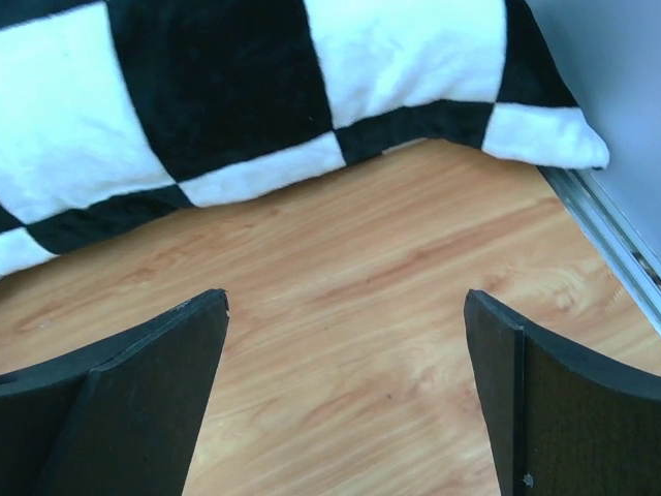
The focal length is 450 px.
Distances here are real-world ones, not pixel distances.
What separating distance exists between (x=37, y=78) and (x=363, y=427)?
0.38 m

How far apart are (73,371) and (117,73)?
0.33 metres

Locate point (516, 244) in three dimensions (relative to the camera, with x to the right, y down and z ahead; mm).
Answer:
(174, -3, 403)

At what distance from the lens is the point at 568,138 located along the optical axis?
1.242ft

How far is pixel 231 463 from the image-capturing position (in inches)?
14.75

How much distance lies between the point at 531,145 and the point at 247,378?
0.33 m

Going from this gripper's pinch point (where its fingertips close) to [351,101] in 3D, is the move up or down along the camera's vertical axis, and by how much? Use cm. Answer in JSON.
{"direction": "up", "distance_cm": 14.1}

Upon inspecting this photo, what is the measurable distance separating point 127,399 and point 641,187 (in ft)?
1.49

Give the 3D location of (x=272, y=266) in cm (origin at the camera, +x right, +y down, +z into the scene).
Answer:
(-5.7, 1.8, 44.7)

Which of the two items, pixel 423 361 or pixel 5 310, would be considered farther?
pixel 5 310

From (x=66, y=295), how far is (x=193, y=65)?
287 millimetres

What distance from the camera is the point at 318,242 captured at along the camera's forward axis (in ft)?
1.47

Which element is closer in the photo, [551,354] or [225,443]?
[551,354]

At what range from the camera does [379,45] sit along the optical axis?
342mm

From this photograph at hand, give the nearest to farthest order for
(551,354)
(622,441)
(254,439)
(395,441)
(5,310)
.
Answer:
(622,441), (551,354), (395,441), (254,439), (5,310)

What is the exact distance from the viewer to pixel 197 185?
408mm

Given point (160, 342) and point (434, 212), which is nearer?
point (160, 342)

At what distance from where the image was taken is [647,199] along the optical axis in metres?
0.39

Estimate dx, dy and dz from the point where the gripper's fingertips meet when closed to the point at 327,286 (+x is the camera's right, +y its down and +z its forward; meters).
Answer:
(-0.006, 0.018, 0.276)

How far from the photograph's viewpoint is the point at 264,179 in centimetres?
41.4

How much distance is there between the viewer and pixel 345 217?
0.45 metres

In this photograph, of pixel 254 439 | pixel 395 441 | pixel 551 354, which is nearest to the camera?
pixel 551 354

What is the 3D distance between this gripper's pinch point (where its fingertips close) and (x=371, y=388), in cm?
25.0

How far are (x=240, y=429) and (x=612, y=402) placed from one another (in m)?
0.37

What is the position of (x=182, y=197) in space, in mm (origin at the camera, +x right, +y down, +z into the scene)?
(-135, -46, 418)

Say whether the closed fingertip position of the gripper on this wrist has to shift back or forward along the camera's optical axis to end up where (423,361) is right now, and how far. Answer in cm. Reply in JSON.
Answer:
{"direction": "forward", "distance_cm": 22.7}

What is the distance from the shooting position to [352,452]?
358 mm
